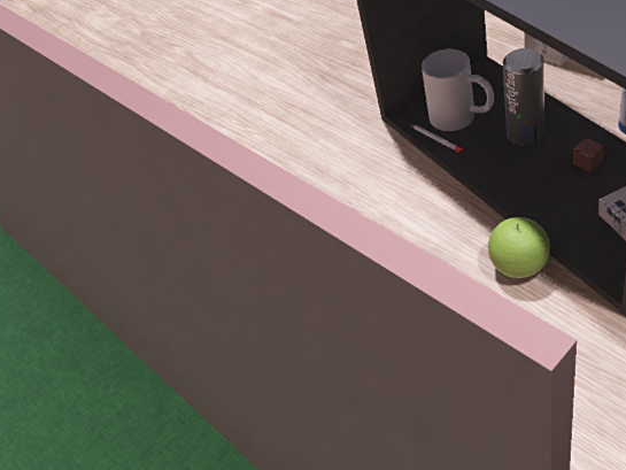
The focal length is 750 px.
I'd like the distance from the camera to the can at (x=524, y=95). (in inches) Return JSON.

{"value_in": 38.5}

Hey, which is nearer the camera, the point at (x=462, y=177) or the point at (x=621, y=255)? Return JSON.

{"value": "point at (x=621, y=255)"}

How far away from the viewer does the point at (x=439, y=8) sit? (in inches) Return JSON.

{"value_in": 42.9}

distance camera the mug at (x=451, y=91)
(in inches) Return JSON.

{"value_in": 41.3}

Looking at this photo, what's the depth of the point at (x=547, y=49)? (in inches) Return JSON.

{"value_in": 45.7}

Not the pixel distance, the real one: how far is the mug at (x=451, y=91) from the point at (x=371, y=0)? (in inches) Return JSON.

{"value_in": 6.6}

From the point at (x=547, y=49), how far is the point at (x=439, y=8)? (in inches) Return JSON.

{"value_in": 7.9}

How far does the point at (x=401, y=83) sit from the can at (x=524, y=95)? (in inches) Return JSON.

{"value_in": 8.6}

